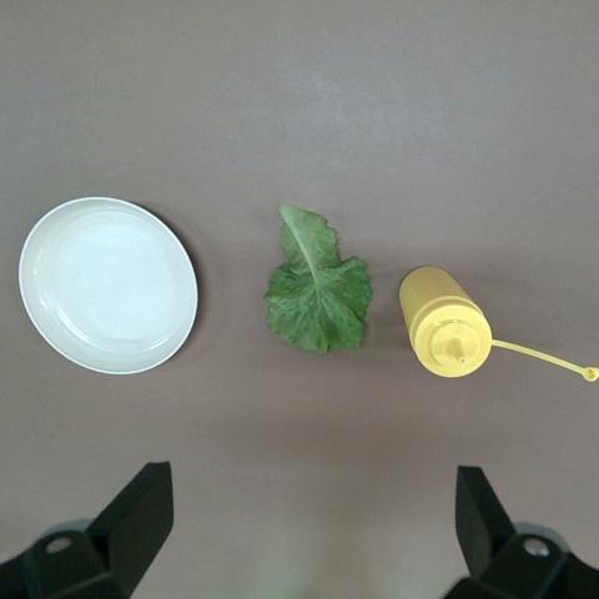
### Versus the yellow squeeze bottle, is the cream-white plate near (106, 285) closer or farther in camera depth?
farther

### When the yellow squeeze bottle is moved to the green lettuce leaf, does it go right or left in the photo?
left

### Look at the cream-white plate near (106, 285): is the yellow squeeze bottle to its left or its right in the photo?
right

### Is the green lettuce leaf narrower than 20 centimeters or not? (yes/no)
yes

